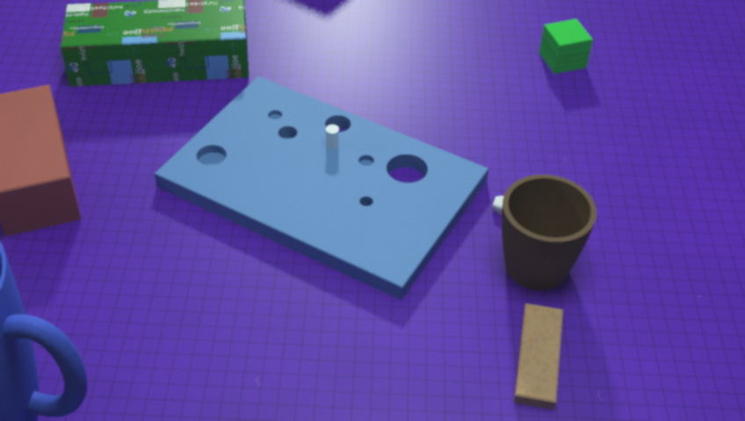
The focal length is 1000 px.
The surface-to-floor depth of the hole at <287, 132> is 0.010 m.
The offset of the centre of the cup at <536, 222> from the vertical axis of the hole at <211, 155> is 0.203 m.
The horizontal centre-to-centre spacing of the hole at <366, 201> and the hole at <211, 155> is 0.100 m.
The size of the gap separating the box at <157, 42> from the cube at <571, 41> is 0.201 m.
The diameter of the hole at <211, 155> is 0.018 m.
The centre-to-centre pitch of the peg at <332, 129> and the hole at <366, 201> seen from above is 0.051 m.
